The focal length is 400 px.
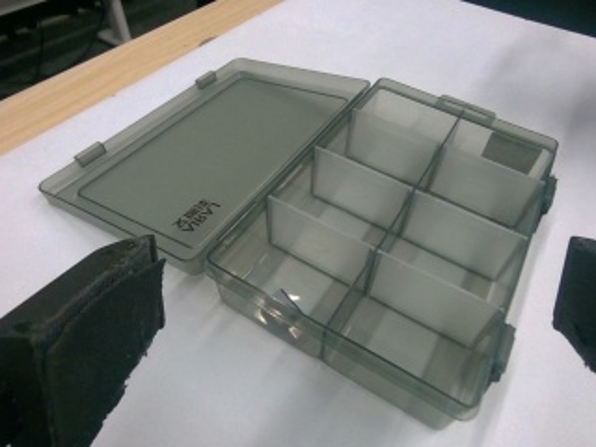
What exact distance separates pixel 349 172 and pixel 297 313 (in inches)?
3.87

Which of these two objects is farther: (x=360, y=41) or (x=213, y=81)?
(x=360, y=41)

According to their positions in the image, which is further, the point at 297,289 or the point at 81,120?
the point at 81,120

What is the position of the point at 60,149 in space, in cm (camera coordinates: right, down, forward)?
(-16.8, -5.2, 29.4)

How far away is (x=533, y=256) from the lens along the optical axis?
0.791 feet

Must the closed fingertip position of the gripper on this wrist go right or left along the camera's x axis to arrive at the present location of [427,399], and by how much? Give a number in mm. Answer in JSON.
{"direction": "right", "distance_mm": 32}

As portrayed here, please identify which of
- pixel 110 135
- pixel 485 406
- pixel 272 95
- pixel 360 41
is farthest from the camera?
pixel 360 41

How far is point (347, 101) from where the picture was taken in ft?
1.01

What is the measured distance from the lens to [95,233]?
0.804 feet

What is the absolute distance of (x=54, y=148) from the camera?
29.5cm

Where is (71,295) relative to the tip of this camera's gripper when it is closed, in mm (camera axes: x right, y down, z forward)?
(-51, 4, -49)

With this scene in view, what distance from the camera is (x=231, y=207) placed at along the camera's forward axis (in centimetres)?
23.3

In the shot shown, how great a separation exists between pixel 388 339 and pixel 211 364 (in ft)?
0.29

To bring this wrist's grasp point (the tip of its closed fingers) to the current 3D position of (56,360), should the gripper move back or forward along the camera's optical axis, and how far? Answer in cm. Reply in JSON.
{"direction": "back", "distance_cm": 5.5}

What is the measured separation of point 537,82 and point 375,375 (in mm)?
346

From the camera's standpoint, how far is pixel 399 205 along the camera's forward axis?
0.23 meters

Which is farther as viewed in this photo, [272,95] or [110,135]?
[272,95]

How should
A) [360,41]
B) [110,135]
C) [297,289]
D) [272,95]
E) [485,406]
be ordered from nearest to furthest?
[485,406] → [297,289] → [110,135] → [272,95] → [360,41]

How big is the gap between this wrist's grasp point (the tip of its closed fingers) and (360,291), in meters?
0.09

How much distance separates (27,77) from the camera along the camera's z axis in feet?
5.17

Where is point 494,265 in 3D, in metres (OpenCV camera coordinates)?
(0.109, 0.023, 0.217)

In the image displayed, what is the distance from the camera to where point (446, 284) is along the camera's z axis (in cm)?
17.8

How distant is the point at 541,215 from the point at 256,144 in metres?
0.20

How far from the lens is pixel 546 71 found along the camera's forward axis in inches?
15.23

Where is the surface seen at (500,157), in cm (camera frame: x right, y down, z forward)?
(14.0, -4.6, 27.1)

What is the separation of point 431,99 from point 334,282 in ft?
0.49

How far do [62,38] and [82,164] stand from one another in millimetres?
1889
